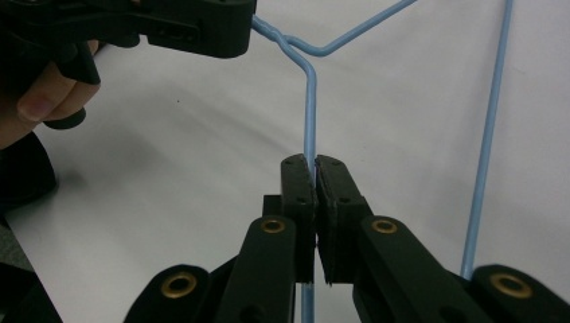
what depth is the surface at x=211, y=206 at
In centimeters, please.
19.3 cm
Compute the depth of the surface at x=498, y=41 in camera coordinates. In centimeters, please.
19.6 cm
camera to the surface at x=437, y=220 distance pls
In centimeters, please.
15.8 cm
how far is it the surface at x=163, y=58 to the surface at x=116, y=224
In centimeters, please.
15.4 cm
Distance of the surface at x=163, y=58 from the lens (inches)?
10.6 in
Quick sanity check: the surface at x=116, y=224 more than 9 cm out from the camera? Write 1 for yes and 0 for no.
1
